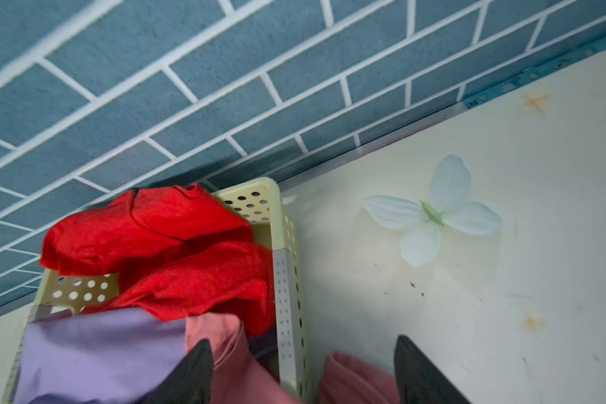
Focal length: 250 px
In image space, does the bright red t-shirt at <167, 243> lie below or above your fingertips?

above

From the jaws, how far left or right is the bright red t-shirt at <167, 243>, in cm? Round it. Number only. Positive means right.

-15

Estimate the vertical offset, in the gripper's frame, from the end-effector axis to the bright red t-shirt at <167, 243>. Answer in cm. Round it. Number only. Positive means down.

8

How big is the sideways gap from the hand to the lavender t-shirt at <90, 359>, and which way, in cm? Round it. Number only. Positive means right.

-16

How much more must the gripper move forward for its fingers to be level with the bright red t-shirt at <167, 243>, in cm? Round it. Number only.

18

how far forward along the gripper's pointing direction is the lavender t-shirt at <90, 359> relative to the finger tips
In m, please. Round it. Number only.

0.06

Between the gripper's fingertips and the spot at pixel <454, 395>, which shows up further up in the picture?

the gripper's fingertips

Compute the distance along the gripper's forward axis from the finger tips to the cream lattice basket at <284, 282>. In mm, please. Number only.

75

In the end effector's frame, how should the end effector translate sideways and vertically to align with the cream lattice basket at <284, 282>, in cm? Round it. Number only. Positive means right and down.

[-1, 4]

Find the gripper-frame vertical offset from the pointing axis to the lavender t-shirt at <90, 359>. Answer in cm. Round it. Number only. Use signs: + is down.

10

